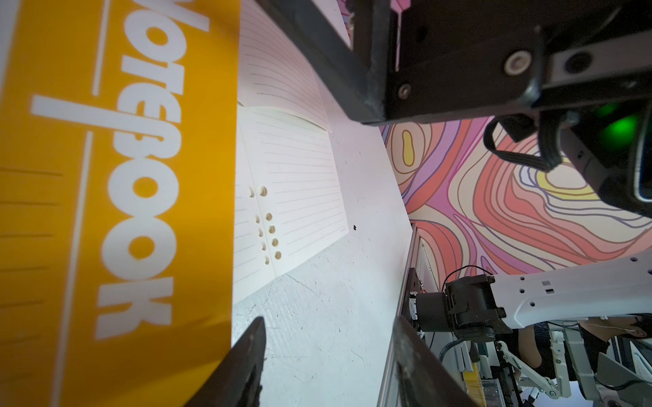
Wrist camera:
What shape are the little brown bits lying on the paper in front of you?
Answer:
Small and roundish
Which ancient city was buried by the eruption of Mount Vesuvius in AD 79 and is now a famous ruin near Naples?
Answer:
Pompeii
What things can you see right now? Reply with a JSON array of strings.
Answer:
["orange-yellow notebook cover", "open lined pages", "small brown pieces", "white tabletop", "black gripper fingers", "white and black robot arm", "colourful swirly wall"]
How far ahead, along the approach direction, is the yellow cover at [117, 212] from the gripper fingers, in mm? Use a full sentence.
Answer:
Only counting the approach direction, the yellow cover at [117, 212] is forward of the fingertip plane by 9 millimetres.
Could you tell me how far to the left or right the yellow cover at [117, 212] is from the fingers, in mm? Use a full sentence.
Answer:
With respect to the gripper tips, the lateral displacement of the yellow cover at [117, 212] is 76 millimetres to the left.
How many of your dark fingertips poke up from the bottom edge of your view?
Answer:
Two dark fingertips poke up from the bottom edge.
